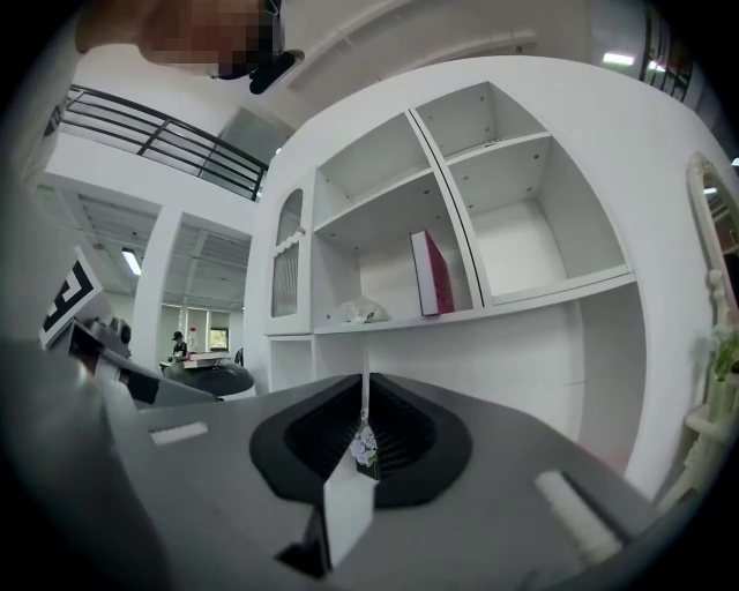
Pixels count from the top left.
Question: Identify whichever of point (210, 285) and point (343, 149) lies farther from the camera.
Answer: Point (210, 285)

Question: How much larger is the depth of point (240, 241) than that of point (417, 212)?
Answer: Approximately 49 inches

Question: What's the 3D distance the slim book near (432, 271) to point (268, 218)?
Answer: Approximately 66 inches

